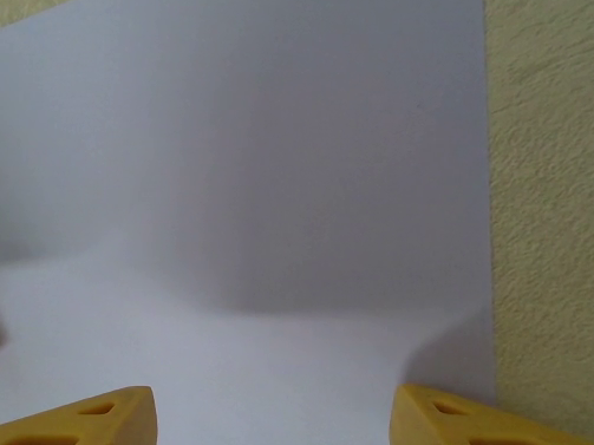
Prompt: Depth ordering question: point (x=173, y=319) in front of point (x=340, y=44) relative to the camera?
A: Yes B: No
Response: B: No

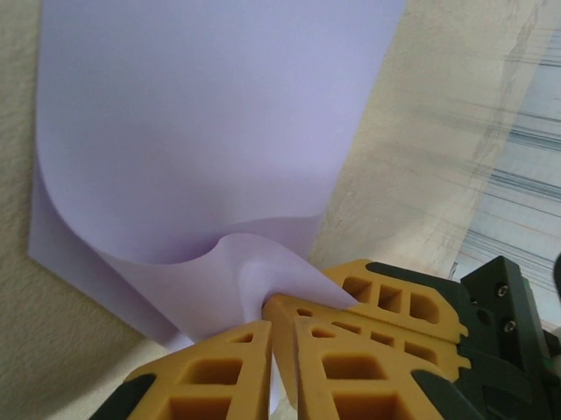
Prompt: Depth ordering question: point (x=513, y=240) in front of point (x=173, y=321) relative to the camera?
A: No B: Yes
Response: A: No

